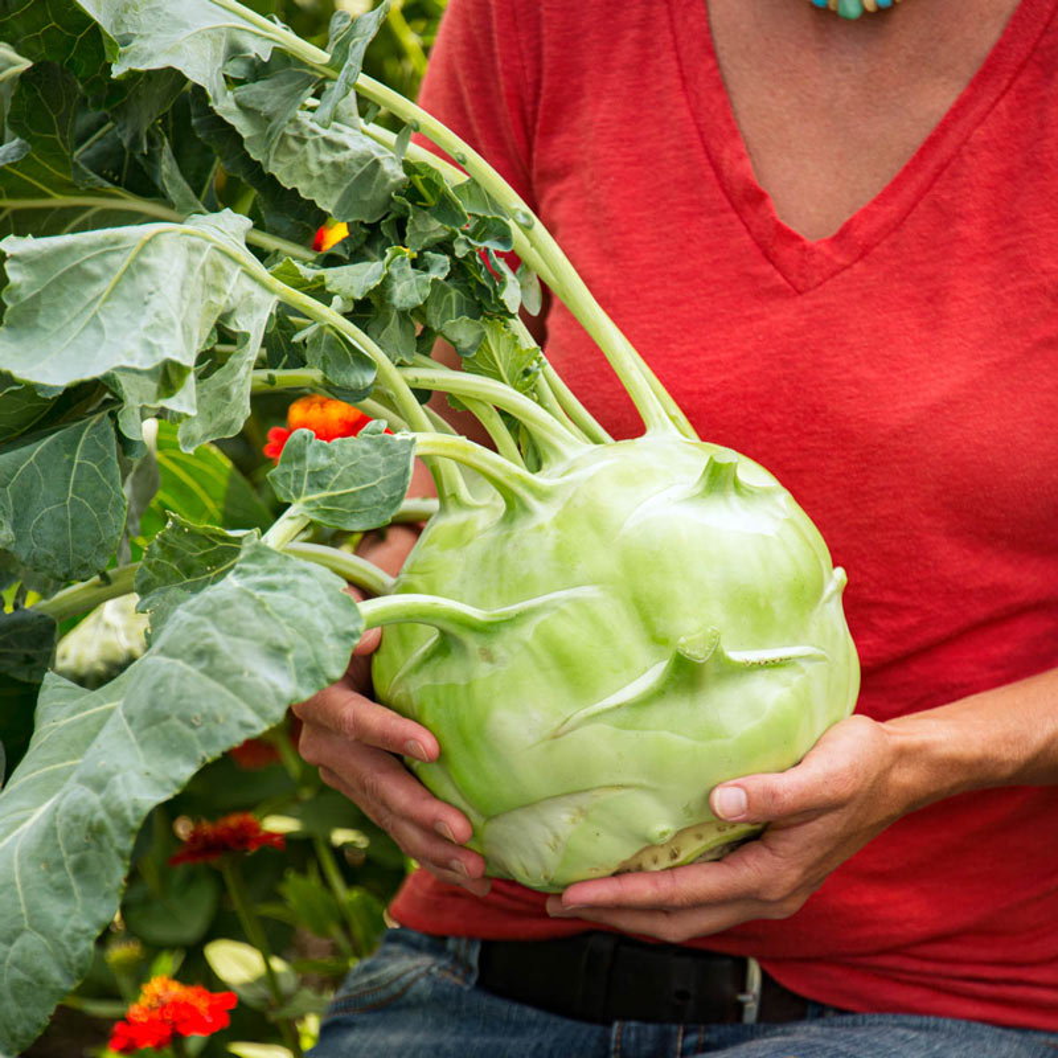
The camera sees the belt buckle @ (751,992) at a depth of 1.102 metres.
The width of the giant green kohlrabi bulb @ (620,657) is 0.210 metres.
